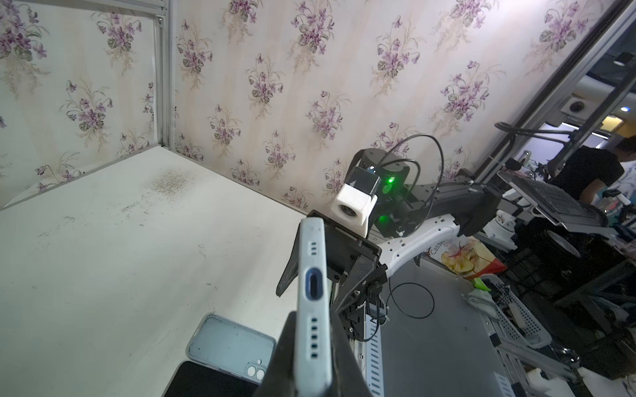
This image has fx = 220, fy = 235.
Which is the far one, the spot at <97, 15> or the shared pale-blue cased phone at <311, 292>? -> The more distant is the spot at <97, 15>.
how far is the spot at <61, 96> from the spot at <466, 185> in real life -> ~0.91 m
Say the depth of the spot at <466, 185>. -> Depth: 0.44 m.
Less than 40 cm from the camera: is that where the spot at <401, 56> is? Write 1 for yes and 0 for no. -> 0
